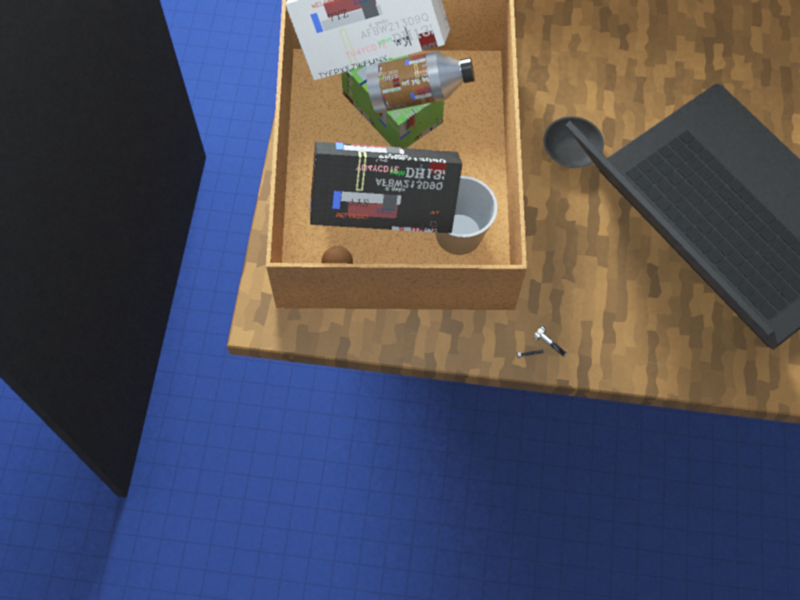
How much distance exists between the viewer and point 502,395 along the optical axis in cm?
225.9

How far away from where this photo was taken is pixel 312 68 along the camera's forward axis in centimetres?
134.3

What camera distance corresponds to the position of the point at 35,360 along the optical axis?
1.580m

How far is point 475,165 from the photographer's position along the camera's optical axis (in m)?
1.409

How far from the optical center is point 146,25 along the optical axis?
6.304ft

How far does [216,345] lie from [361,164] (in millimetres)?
1175

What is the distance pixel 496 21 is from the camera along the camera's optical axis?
1.427 meters

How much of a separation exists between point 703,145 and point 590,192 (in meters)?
0.168

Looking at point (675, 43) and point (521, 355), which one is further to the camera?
point (675, 43)

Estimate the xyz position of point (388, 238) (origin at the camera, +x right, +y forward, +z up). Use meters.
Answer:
(-0.015, 1.363, 0.079)

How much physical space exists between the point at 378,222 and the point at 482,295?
158 millimetres

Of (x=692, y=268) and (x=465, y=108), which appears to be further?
(x=465, y=108)

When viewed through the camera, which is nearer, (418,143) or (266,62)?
(418,143)

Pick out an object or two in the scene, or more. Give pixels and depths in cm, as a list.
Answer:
- bolt (549, 341): 129.6 cm
- bottle (416, 80): 129.6 cm

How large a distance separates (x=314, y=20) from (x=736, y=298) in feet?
1.992

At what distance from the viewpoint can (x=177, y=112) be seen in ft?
7.207

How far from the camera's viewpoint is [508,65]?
1.388 m

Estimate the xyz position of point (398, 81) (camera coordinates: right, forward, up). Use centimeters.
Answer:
(-0.2, 130.0, 26.9)
